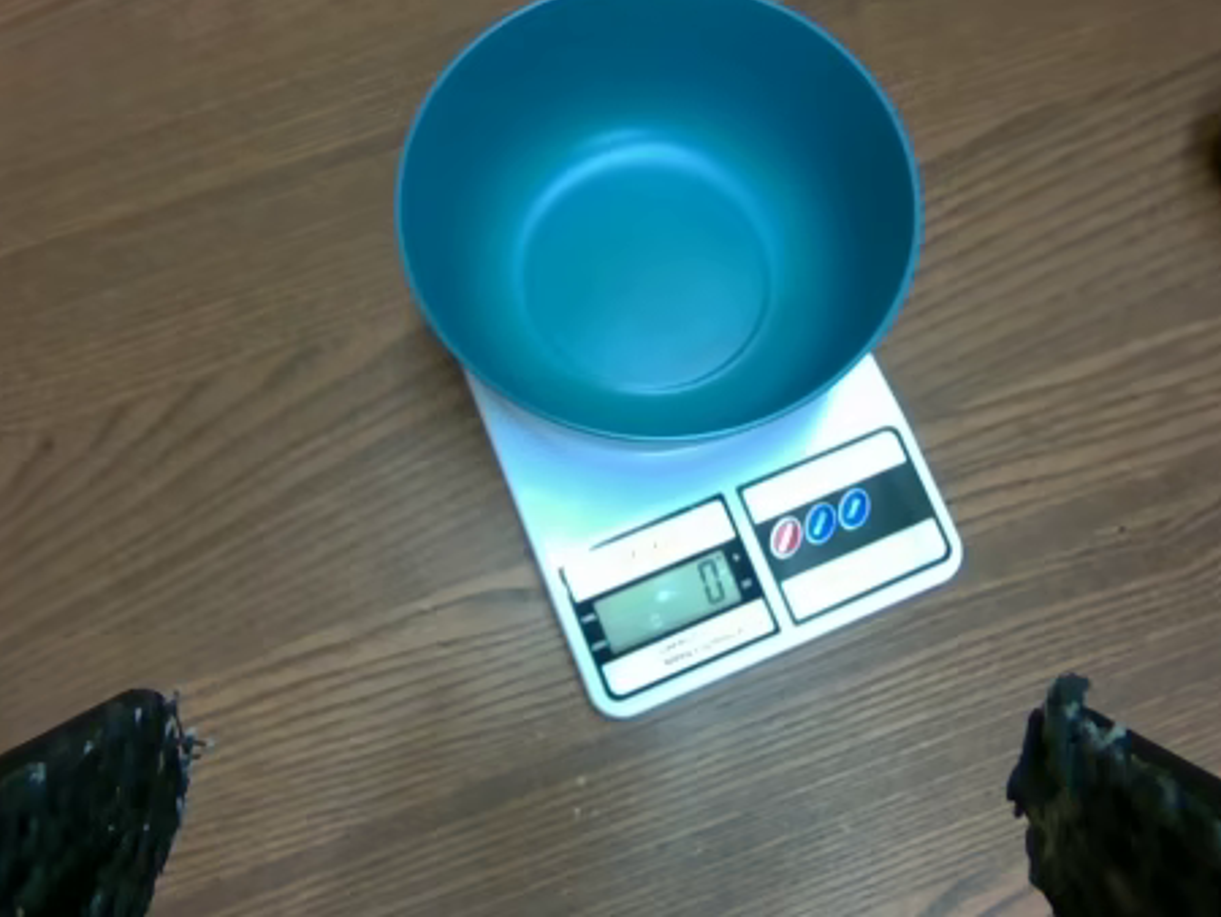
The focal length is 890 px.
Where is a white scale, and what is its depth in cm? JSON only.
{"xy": [723, 546], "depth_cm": 33.1}
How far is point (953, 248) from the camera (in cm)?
38.9
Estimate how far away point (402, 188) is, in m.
0.277
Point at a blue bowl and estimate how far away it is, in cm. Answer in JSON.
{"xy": [660, 207], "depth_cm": 35.5}
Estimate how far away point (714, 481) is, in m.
0.335
